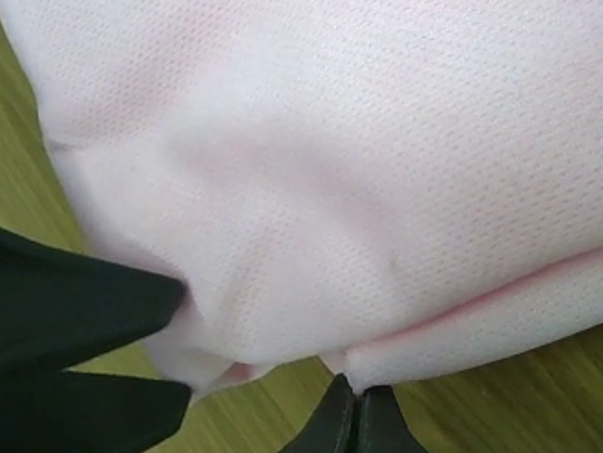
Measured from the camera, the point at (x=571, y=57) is 10 cm away.
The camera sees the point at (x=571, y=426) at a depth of 14 cm.
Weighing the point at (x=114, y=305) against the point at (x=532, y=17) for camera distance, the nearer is the point at (x=532, y=17).
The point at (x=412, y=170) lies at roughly 11 cm from the camera.
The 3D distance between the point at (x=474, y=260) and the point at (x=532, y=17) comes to 4 cm.
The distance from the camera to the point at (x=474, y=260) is 11 cm.
